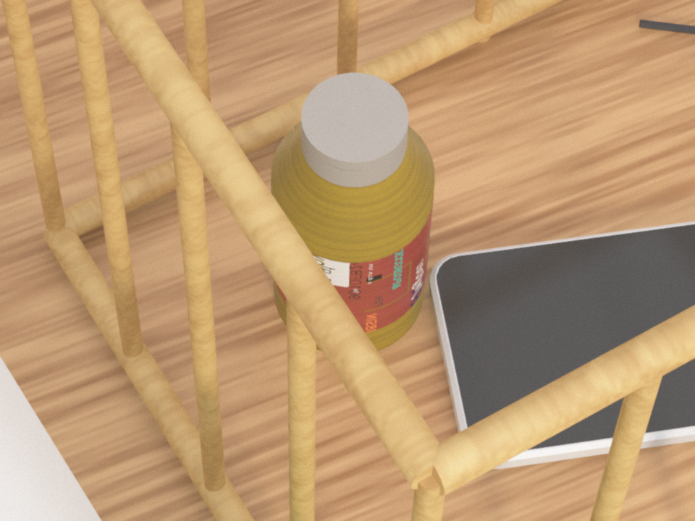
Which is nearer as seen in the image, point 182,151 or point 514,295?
point 182,151

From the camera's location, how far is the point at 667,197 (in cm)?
73.4

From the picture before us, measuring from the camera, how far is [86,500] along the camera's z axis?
0.354 m

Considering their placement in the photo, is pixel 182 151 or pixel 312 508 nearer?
pixel 182 151

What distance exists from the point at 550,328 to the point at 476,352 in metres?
0.025

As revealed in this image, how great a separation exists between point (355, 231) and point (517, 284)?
0.279 ft

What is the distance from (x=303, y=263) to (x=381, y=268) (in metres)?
0.191

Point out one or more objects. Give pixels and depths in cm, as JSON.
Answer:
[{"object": "bottle", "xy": [360, 200], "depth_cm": 63.6}]

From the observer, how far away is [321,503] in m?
0.678

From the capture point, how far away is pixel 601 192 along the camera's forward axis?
2.410 feet

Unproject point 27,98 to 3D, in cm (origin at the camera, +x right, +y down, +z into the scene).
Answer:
(-9.2, -4.7, 64.6)

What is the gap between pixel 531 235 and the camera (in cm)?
72.6

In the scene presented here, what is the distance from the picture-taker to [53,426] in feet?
2.263

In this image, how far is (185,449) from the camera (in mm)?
675

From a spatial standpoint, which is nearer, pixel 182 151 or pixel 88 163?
pixel 182 151

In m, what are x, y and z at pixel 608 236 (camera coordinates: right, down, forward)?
(0.083, -0.008, 0.717)

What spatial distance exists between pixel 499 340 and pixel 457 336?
13 millimetres

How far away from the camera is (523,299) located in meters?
0.705
